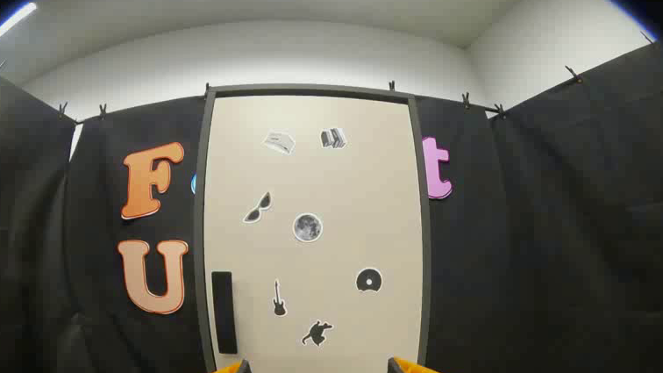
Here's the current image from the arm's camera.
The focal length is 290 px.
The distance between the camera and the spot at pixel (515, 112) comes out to 0.976 metres.
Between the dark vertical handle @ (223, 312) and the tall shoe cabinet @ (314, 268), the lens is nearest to the dark vertical handle.
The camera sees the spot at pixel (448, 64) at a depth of 1.454 metres.
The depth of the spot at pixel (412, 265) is 0.444 metres.
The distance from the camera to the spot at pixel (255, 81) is 1.230 metres.
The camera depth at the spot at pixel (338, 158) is 0.468 metres.
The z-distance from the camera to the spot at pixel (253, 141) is 0.452 metres.
